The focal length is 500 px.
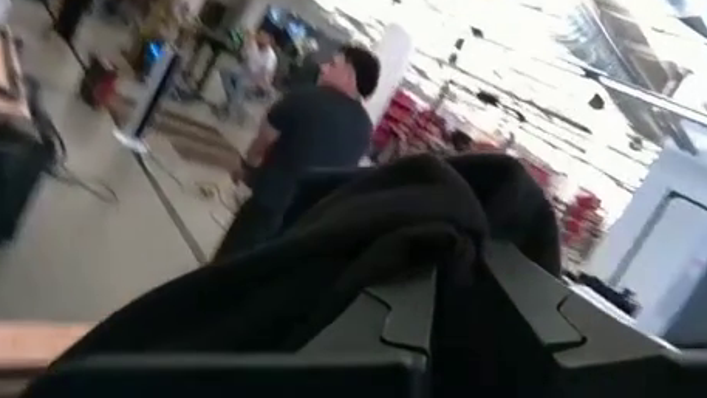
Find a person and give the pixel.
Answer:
(305, 137)

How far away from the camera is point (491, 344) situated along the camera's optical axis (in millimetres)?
79

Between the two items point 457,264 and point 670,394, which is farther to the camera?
point 457,264

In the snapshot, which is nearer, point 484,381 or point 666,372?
point 666,372

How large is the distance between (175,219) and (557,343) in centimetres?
373.4

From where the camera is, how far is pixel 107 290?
2616 mm

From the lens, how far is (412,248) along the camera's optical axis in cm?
8.8

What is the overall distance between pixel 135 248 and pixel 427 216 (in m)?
3.21

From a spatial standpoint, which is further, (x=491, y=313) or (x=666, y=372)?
(x=491, y=313)

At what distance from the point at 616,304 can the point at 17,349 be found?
11.054 ft

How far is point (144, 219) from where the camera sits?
11.070 feet

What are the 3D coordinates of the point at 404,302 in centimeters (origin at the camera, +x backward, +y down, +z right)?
(-7.0, 1.4, 0.7)

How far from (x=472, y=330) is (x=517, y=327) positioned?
0.02 metres

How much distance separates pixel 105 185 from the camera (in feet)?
11.61

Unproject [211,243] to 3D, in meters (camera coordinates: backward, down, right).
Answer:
(-3.473, 0.296, -0.947)

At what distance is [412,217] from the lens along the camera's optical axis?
101 millimetres

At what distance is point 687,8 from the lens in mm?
2402

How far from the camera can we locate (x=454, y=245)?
0.09 m
